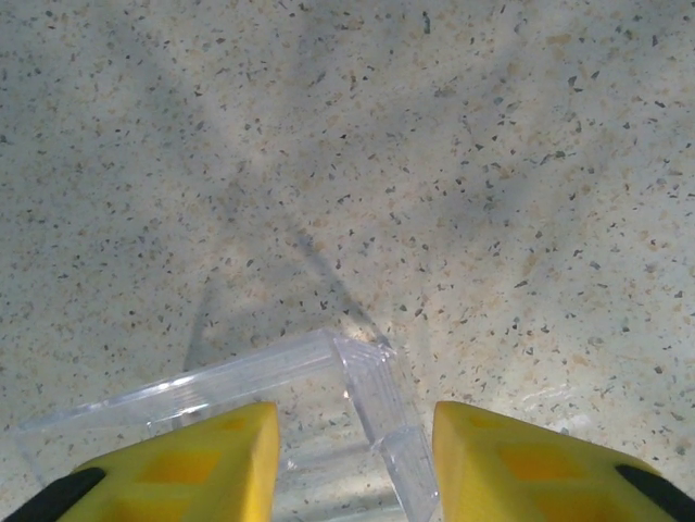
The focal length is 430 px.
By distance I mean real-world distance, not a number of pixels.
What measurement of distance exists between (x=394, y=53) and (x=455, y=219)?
2.51 inches

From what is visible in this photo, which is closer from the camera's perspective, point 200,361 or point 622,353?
point 622,353

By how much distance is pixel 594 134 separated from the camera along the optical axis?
142mm

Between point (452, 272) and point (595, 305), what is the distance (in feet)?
0.163

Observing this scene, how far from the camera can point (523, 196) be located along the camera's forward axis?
14.8 cm

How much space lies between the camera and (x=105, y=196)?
18.2 cm

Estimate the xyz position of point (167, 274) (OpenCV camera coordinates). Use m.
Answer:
(-0.076, 0.004, 0.178)

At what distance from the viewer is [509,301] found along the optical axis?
0.496 feet

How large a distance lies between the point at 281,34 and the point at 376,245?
0.088 metres

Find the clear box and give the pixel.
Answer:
[375, 381]

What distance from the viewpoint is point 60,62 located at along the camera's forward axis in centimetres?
18.2

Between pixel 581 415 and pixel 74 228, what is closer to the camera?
pixel 581 415

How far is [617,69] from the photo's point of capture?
13.9 cm

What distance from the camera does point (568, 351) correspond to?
148 mm

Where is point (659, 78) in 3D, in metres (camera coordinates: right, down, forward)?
(0.101, -0.061, 0.137)

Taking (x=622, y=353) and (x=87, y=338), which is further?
(x=87, y=338)

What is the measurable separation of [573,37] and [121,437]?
24.1cm

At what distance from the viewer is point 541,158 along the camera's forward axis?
14.6cm
